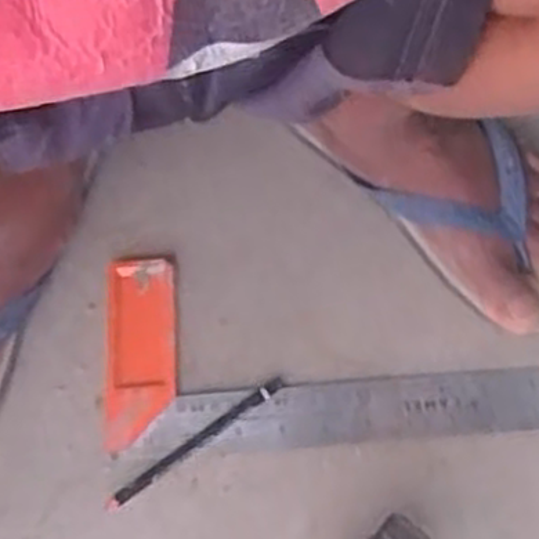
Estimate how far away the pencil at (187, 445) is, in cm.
61.1
